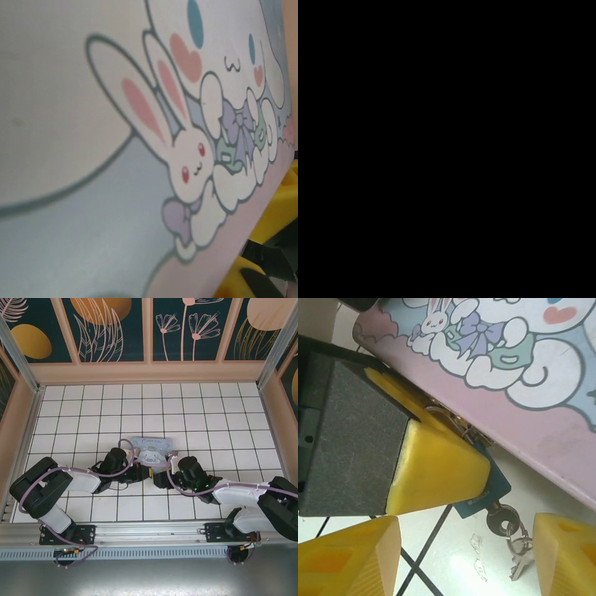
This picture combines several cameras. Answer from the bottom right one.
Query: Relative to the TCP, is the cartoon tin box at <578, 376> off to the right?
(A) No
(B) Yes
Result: B
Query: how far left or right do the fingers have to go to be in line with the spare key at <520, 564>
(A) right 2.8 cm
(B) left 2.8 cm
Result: A
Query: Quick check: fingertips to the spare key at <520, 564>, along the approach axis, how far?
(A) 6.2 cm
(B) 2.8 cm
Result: B
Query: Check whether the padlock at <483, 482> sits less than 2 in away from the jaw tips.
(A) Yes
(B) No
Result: A
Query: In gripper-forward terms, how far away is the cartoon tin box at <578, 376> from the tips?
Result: 0.9 cm
